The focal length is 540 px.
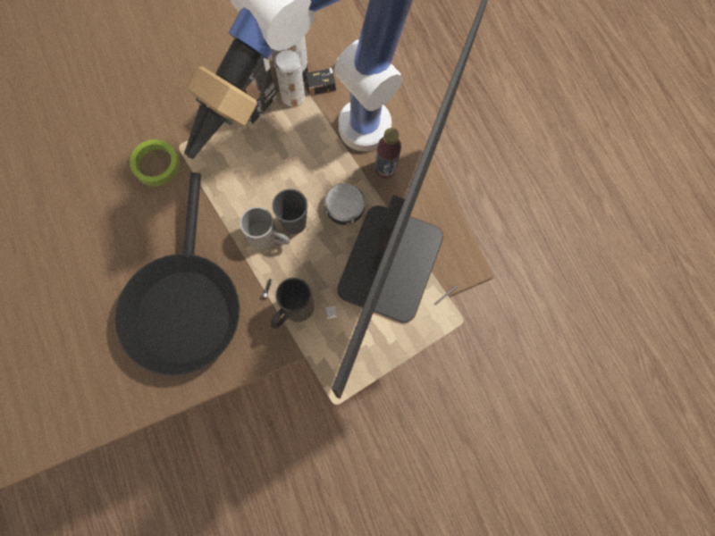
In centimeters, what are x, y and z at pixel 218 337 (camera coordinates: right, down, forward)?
(-27.8, 13.8, 107.7)

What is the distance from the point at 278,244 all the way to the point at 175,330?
270 millimetres

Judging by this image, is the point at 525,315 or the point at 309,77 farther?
the point at 525,315

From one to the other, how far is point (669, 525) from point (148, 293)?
5.168ft

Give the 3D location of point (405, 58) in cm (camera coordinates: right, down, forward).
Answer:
(17.3, -75.9, 195.3)

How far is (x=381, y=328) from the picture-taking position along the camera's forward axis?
3.582 feet

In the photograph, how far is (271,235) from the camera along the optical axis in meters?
1.080

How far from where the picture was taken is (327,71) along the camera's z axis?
1209 mm

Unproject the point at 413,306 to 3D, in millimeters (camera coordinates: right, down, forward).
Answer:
(113, 79, 1095)

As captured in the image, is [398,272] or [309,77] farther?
[309,77]

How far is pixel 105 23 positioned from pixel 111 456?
117.6 centimetres

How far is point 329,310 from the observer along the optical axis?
1079 mm

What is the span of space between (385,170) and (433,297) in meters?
0.285

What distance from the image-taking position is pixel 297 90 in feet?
3.806

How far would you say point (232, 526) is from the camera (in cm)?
154.0

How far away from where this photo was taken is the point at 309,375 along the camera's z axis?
1655 millimetres

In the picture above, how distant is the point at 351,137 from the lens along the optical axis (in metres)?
1.164

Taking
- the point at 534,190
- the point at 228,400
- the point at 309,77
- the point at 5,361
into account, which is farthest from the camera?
the point at 534,190

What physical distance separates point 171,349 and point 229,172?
0.394 m

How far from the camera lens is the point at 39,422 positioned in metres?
1.032

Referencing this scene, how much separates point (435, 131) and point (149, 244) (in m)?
0.693

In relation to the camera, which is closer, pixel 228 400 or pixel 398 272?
pixel 398 272

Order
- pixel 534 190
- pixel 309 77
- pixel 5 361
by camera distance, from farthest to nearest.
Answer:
pixel 534 190
pixel 309 77
pixel 5 361
